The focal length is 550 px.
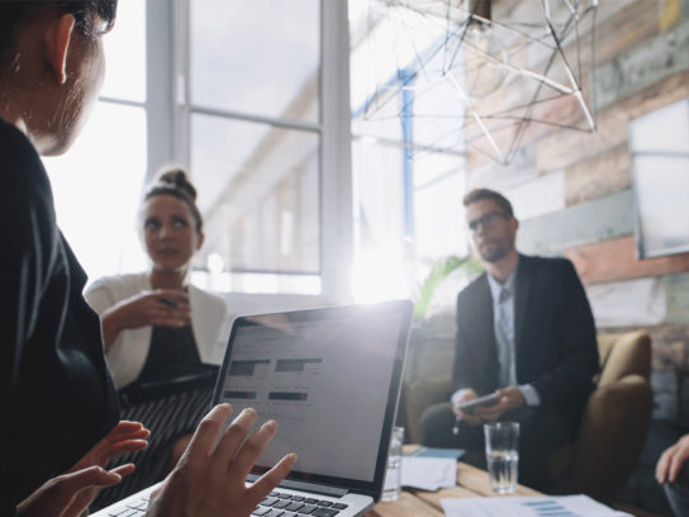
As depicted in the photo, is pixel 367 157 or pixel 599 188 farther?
pixel 367 157

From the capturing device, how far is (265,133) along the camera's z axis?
9.96 feet

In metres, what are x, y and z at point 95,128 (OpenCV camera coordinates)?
(-1.19, -0.62, 2.59)

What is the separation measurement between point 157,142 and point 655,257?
2.41 m

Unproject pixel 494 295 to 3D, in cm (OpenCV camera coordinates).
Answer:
(69, 17, 252)

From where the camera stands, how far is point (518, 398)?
6.99ft

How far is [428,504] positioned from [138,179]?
212cm

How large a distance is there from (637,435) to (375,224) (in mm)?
2426

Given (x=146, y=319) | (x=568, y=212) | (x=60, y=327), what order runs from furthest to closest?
1. (x=568, y=212)
2. (x=146, y=319)
3. (x=60, y=327)

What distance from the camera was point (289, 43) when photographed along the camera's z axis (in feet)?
10.1

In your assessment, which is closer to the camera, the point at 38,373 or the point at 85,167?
the point at 38,373

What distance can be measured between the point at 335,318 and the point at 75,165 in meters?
2.05

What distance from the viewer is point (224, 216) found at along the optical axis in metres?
2.86

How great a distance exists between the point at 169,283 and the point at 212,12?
4.96 feet

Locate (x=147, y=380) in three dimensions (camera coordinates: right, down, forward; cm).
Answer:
(-71, 44, 196)

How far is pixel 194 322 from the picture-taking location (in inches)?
86.7

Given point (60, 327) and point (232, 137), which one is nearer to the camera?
point (60, 327)

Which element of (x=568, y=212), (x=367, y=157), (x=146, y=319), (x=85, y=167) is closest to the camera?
(x=146, y=319)

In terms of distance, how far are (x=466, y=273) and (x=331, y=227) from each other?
2.82 ft

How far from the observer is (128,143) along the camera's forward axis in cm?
266

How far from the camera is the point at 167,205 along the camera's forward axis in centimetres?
214

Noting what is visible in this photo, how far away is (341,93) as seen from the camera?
316cm

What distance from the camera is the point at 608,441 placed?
1986 mm
